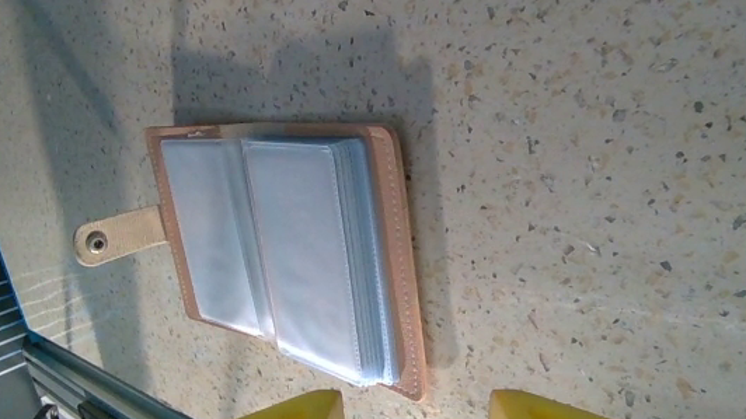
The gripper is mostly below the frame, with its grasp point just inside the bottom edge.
Robot, is the brown card holder at pixel <139, 229> under 50 centimetres from your finger tips?
=> Yes.
